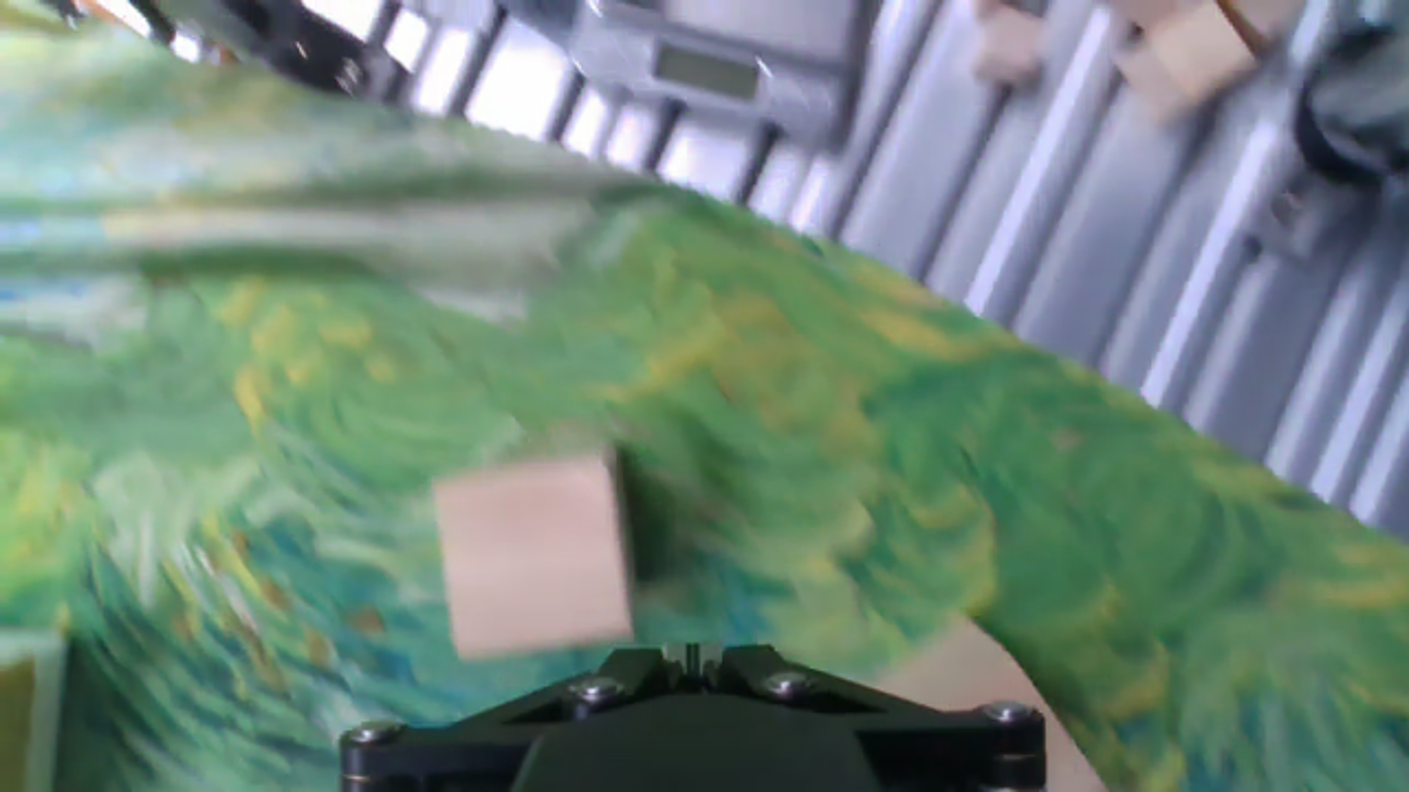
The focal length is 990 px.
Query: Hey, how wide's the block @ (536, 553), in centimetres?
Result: 6.2 centimetres
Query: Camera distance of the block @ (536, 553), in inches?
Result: 13.5 inches
